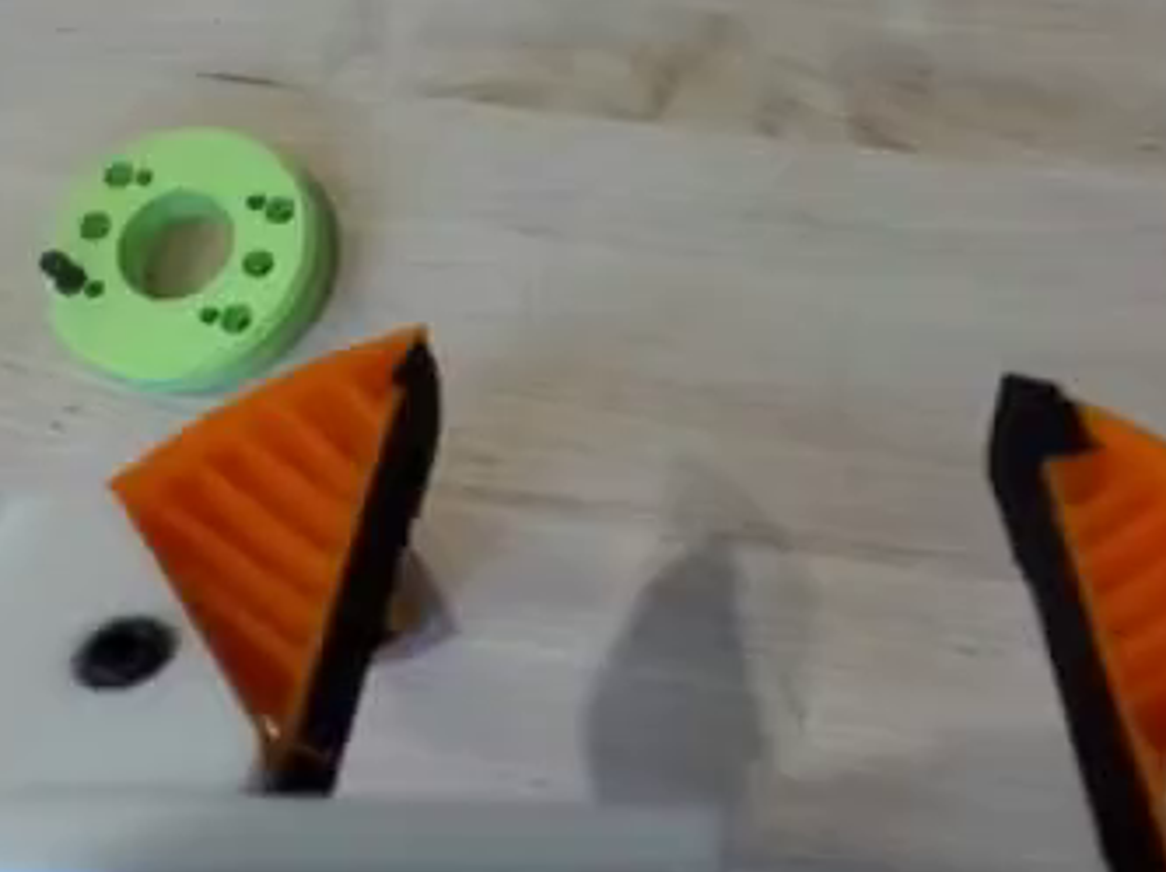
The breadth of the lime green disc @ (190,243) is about 8.7 cm.
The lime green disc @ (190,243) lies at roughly 42.4 cm from the camera.
